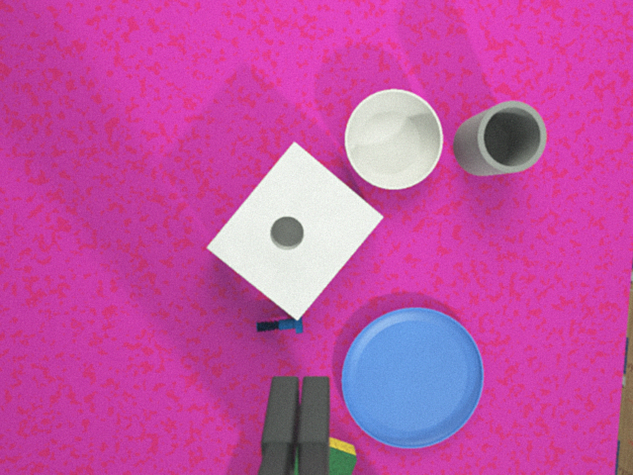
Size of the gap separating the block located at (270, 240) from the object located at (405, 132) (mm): 16
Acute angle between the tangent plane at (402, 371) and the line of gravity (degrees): 90
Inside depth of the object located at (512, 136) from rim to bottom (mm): 61
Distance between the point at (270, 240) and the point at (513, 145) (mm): 231
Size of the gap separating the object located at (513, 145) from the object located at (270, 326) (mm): 197
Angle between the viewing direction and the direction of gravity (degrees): 5
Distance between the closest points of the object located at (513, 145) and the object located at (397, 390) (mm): 129
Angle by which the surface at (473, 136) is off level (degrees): 90
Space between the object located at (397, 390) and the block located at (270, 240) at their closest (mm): 57
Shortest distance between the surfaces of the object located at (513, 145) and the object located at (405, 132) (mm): 18
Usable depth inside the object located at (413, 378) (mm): 7
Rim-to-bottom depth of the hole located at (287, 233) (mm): 34
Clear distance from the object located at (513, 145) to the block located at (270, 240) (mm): 90
